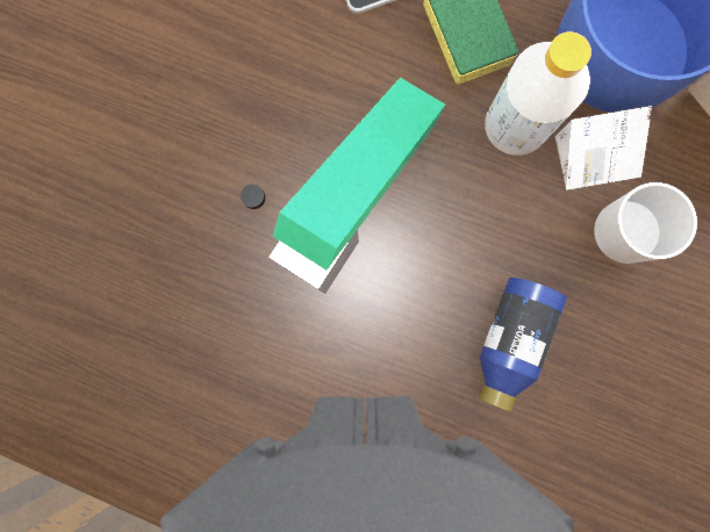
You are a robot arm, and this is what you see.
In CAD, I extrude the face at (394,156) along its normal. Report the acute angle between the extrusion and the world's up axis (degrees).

32°.

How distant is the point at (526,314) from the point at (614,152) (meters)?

0.183 metres.

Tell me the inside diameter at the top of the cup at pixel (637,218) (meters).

0.062 metres.

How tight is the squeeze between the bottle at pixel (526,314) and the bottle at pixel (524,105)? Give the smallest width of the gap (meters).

0.125 metres.

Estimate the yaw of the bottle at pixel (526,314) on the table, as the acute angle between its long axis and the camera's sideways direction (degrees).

68°.

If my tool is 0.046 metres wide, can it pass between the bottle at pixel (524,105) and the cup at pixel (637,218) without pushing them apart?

Yes.

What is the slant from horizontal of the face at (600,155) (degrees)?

43°.

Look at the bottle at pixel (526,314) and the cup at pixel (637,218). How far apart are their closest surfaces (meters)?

0.064 metres.

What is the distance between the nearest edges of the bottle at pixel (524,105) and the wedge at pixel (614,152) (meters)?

0.008 metres.

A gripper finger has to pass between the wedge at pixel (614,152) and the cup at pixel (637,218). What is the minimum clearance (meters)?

0.020 metres.

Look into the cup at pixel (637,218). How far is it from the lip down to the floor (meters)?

0.059 metres.

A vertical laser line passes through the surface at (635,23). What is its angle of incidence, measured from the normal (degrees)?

0°.

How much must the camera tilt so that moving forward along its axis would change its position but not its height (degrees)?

84°.

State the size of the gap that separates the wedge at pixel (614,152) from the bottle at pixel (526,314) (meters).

0.106 metres.

